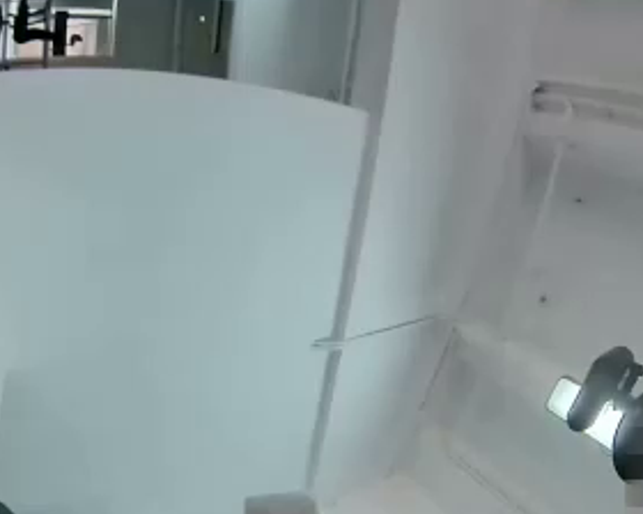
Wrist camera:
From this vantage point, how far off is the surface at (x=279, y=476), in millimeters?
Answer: 1888
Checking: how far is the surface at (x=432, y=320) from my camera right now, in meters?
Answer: 2.241
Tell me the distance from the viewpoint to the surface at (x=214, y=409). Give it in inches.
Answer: 58.4
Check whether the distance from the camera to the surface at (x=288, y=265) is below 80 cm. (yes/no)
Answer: No
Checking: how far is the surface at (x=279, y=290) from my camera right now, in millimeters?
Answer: 1542
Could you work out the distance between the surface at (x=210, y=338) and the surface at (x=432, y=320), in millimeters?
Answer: 1489
